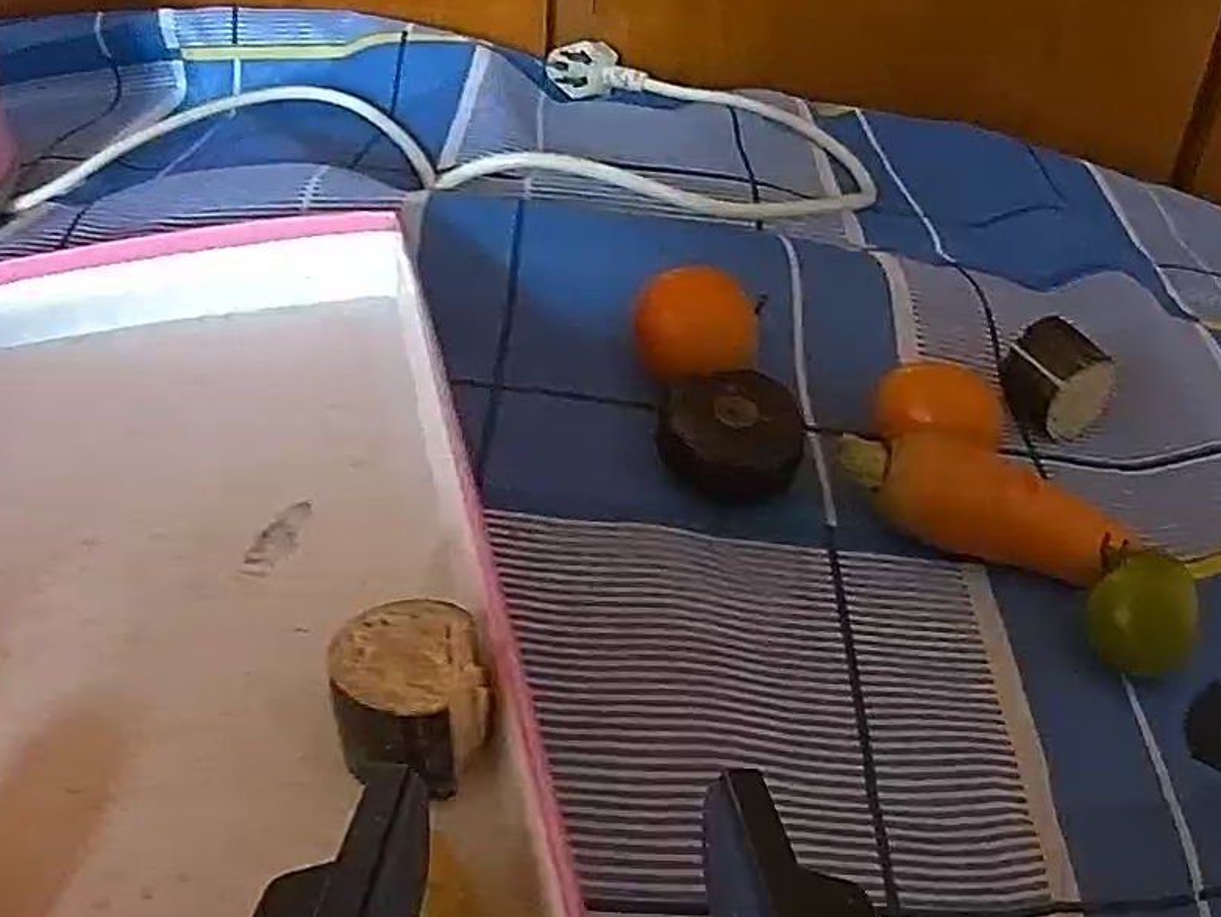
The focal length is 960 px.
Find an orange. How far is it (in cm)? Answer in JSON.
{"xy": [694, 322], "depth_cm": 26.5}
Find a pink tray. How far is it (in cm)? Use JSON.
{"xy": [8, 647], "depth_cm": 19.7}
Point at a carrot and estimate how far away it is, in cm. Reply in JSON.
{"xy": [945, 491], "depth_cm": 23.4}
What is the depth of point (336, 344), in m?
0.28
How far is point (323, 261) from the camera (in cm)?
28.6
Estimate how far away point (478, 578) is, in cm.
18.7
